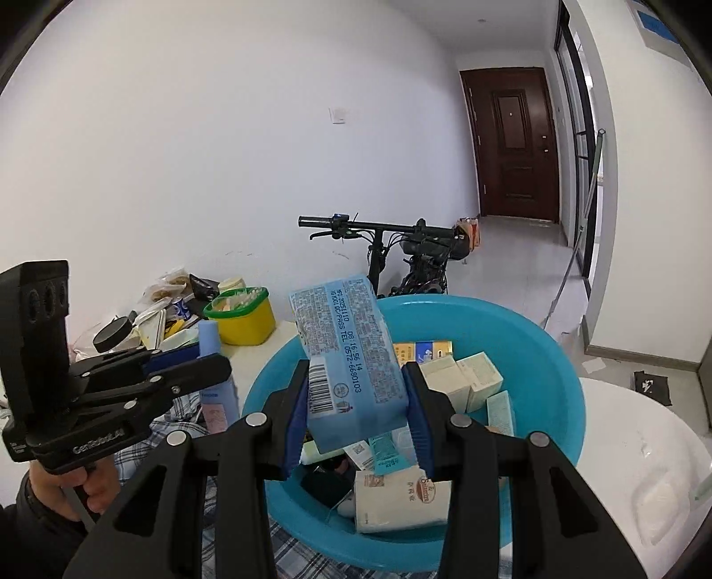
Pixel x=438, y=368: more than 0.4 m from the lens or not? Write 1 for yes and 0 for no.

0

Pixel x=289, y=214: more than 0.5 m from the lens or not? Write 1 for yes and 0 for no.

1

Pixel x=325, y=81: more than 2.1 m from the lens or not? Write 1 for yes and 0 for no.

0

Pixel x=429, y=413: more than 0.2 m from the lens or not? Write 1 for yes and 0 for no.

0

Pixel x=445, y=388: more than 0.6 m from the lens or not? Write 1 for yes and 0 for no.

0

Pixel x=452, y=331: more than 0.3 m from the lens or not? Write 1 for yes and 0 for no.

1

